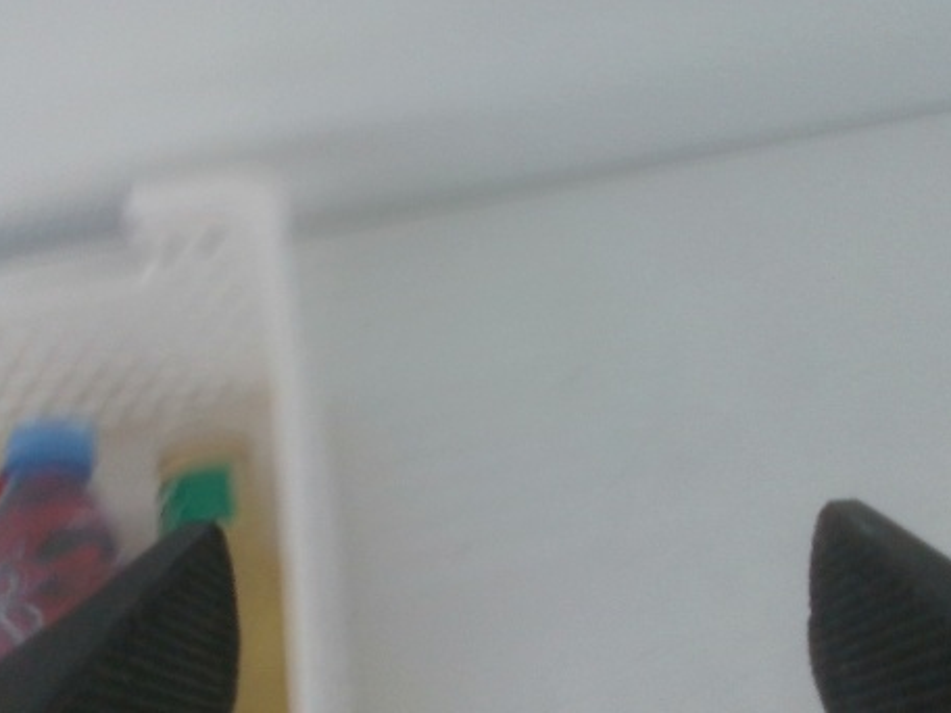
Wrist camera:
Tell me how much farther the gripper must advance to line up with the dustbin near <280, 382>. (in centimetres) 19.2 cm
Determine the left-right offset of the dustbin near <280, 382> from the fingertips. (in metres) 0.076 m left
